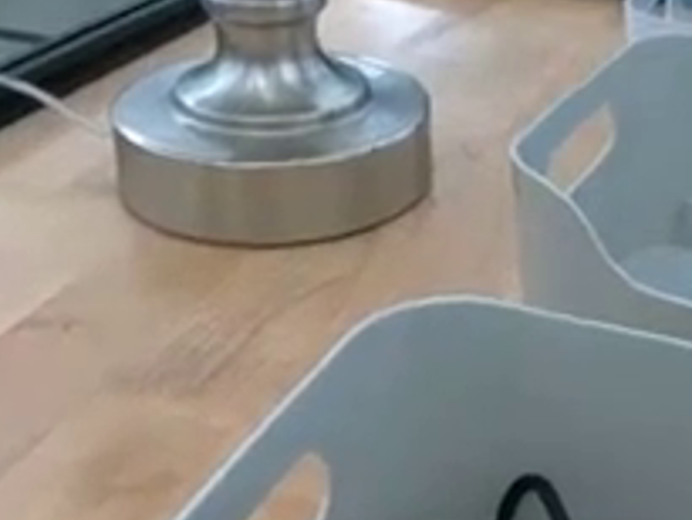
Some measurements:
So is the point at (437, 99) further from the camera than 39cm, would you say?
Yes.
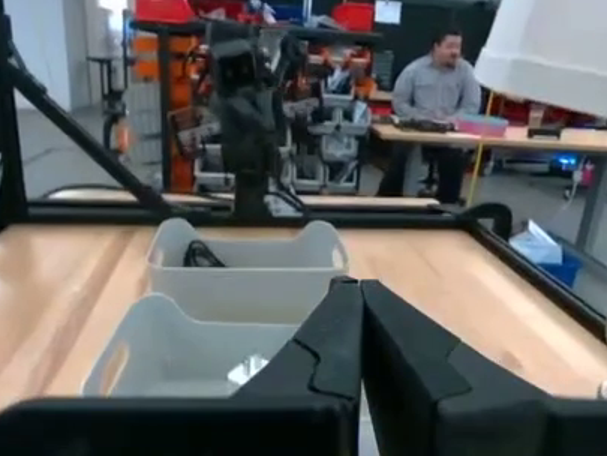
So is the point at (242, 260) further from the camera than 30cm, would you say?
Yes.
